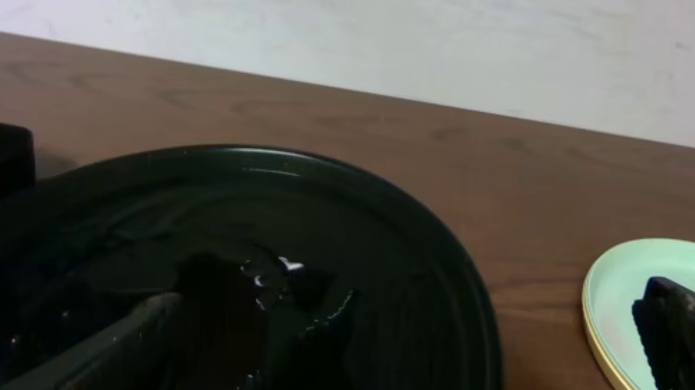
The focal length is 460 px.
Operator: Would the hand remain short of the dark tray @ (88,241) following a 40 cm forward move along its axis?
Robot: Nope.
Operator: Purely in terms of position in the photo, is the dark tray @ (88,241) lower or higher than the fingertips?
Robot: Higher.
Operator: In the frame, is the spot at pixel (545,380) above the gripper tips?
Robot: Nope.
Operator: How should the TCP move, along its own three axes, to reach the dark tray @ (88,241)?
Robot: Left by 22.4 cm, then down by 11.5 cm, then forward by 19.1 cm.
